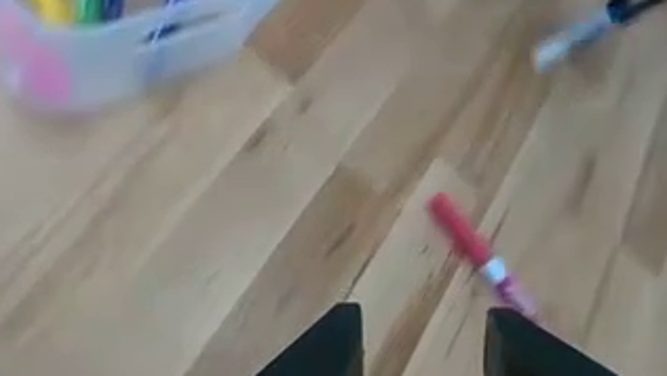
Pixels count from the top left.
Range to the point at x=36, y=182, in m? ~0.300 m
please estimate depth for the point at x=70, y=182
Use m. ~0.306 m
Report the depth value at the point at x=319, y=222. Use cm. ~35.0 cm
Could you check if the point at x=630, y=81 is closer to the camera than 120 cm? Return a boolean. true
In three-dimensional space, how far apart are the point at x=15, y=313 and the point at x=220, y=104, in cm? ~13.8 cm
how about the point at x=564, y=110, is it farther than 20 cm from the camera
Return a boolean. true
